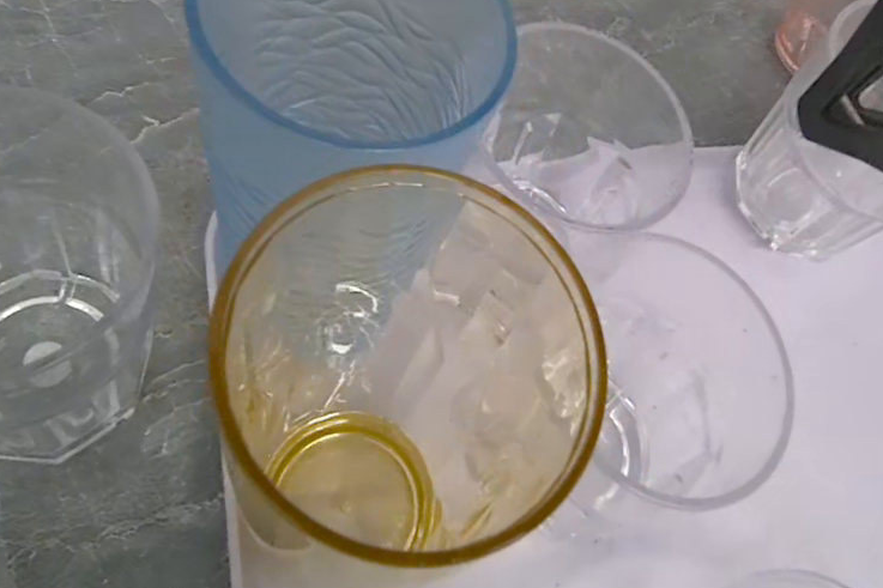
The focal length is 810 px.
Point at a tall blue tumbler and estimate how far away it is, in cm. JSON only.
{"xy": [392, 25], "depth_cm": 24.5}
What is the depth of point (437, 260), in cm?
20.0
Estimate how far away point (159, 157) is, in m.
0.327
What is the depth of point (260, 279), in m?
0.169
